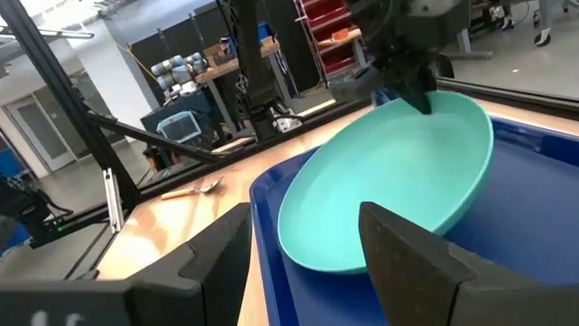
Q: How far in the gripper's pointing direction does the tray seen at (522, 228) lie beyond the fingertips?
[A] 0.141 m
[B] 0.069 m
A: A
Q: Tell me the sideways distance I'd have to cover to line up with the tray seen at (522, 228).
[A] left by 0.205 m
[B] right by 0.205 m
A: B
Q: Relative to the claw's center line in the wrist camera, how far up or down is the tray seen at (522, 228)?
[A] up by 0.096 m
[B] down by 0.096 m
A: B
